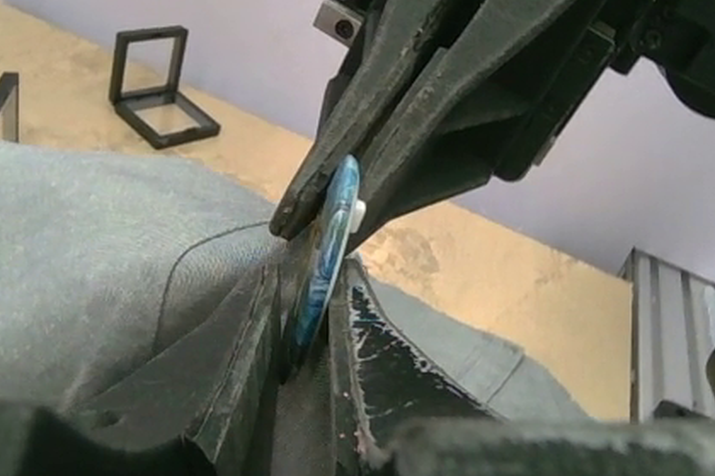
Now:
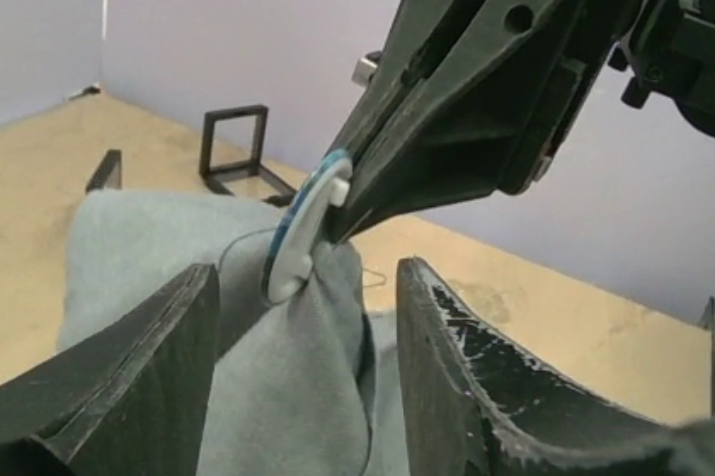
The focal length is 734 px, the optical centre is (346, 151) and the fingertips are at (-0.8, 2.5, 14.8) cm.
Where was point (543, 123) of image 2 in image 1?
[560, 99]
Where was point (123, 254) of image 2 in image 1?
[27, 244]
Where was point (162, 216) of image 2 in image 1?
[76, 196]
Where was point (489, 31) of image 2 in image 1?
out of view
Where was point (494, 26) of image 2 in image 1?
out of view
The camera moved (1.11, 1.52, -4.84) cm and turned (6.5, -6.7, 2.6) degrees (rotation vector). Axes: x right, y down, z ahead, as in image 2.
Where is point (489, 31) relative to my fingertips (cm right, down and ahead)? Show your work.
Same point in image 1: out of view, so can't triangulate
Depth by eye ≈ 20.8 cm
Right of the camera = (x - centre x) · depth / focal length = (489 - 346) · 20.8 / 734 = 4.1 cm
Down from the camera = (y - centre y) · depth / focal length = (31 - 151) · 20.8 / 734 = -3.4 cm
Offset = (right, down, depth) - fingertips = (4.1, -3.4, 20.8) - (-0.8, 2.5, 14.8) = (4.9, -5.9, 6.0) cm
Between the fingers? no
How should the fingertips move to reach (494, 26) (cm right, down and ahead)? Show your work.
Same point in image 1: out of view, so can't triangulate
Depth by eye ≈ 20.8 cm
Right of the camera = (x - centre x) · depth / focal length = (494 - 346) · 20.8 / 734 = 4.2 cm
Down from the camera = (y - centre y) · depth / focal length = (26 - 151) · 20.8 / 734 = -3.5 cm
Offset = (right, down, depth) - fingertips = (4.2, -3.5, 20.8) - (-0.8, 2.5, 14.8) = (5.0, -6.0, 6.0) cm
Between the fingers? no
